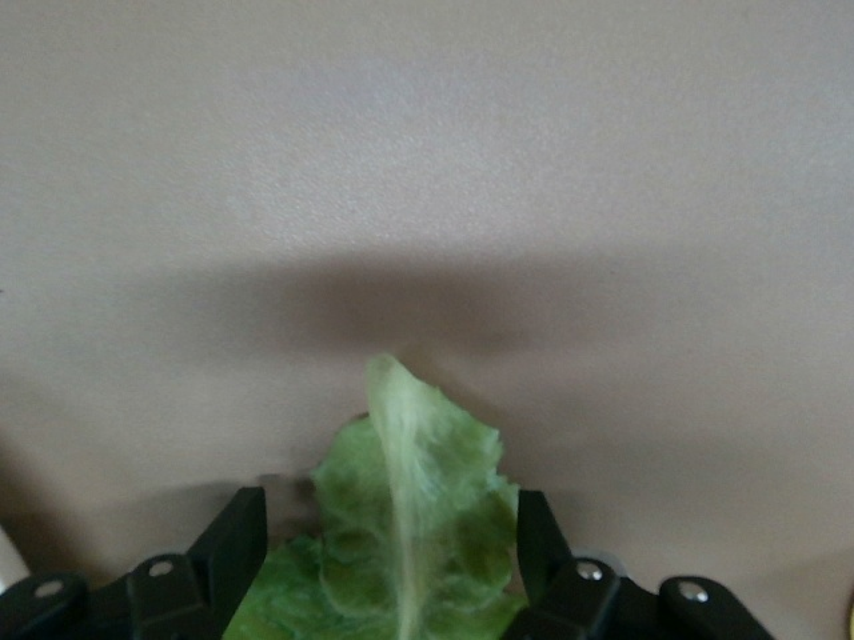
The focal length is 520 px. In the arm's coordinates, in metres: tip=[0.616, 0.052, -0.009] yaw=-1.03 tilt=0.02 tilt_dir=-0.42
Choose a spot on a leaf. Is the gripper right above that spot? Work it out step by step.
Leaf: pixel (402, 535)
Spot straight below the gripper: (396, 510)
Gap right in the image ≈ 0.003 m
Gap up in the image ≈ 0.003 m
Image right, in the arm's axes = (cos(yaw), sin(yaw)) = (cos(-1.03), sin(-1.03)) = (0.515, -0.857)
Image up, in the arm's axes = (-sin(yaw), cos(yaw)) = (0.857, 0.515)
Move = gap right · image right + gap up · image up = 0.003 · (0.515, -0.857) + 0.003 · (0.857, 0.515) = (0.004, -0.001) m
New position = tip + move = (0.616, 0.052) + (0.004, -0.001) = (0.620, 0.051) m
Length of the move = √(0.004² + (-0.001)²) = 0.004 m
Lined up (within 0.02 m)? 0.004 < 0.02, so yes
